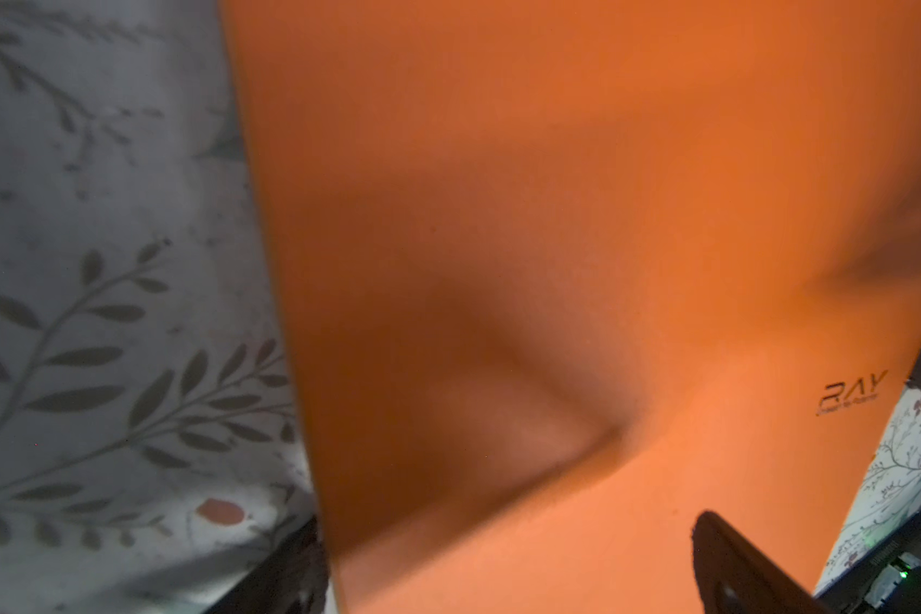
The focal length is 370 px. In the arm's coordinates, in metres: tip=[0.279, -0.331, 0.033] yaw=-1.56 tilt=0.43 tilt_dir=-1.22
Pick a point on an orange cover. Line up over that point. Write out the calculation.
Orange cover: pixel (618, 222)
Spot straight below the gripper: (501, 519)
Error right in the image ≈ 0.027 m
Error up in the image ≈ 0.073 m
Image right, in the arm's axes = (cos(yaw), sin(yaw)) = (cos(-1.56), sin(-1.56)) = (0.011, -1.000)
Image up, in the arm's axes = (-sin(yaw), cos(yaw)) = (1.000, 0.011)
Move = error right × image right + error up × image up = 0.027 × (0.011, -1.000) + 0.073 × (1.000, 0.011) = (0.073, -0.026) m
Target = tip + move = (0.279, -0.331) + (0.073, -0.026) = (0.352, -0.357) m
Distance to move = √(0.073² + (-0.026)²) = 0.077 m
Lined up to begin with (within 0.02 m)? 0.077 ≥ 0.02, so no
